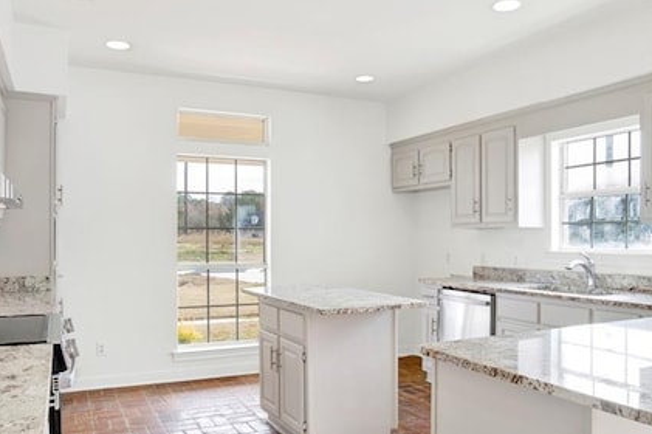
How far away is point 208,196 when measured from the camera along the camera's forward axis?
5.44m

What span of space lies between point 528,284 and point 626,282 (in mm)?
800

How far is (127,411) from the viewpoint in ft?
13.7

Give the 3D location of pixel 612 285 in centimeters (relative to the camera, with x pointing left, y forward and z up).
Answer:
(-213, 414, -52)

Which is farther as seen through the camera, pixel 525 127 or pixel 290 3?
pixel 525 127

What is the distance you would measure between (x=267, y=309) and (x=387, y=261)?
2.71 m

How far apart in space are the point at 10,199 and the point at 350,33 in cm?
272

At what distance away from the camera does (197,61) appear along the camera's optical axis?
15.5ft

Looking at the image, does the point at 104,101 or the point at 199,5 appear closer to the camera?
the point at 199,5

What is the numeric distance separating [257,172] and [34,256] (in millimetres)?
2458

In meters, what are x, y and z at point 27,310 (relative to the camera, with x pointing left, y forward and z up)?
(1.51, 2.77, -0.47)

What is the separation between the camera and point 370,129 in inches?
245

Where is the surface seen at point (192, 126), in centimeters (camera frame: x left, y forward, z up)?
(128, 540, 87)

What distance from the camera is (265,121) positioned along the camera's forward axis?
18.7ft

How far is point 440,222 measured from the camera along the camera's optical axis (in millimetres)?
6007

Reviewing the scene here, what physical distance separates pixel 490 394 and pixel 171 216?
4.04m

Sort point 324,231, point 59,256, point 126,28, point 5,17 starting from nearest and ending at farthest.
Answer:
1. point 5,17
2. point 126,28
3. point 59,256
4. point 324,231

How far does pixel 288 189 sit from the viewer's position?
18.7 feet

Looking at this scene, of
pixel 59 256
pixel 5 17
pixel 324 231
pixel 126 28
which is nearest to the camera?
pixel 5 17

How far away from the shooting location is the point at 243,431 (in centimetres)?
375

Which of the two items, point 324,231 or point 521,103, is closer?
point 521,103

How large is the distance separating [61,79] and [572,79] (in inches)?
142

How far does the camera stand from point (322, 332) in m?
3.27
